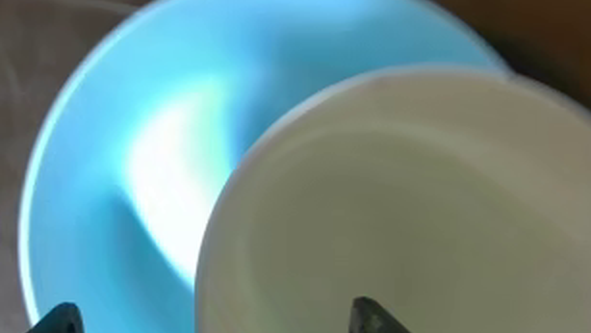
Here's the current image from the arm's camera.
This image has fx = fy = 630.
Of the surface at (x=305, y=24) and the surface at (x=24, y=101), is the latter farther from the camera? yes
Checking: how far is the surface at (x=586, y=43) from my camera right now? I need it in cm. 20.3
Distance of the surface at (x=310, y=27) from the lens? I need it in cm. 14.9
Where along the depth axis is the surface at (x=264, y=18), counting from the camera? I need it in cm. 14.7
Estimate depth: the surface at (x=153, y=212). I need it in cm. 16.1
depth of the surface at (x=158, y=324)
I need it in cm. 15.4
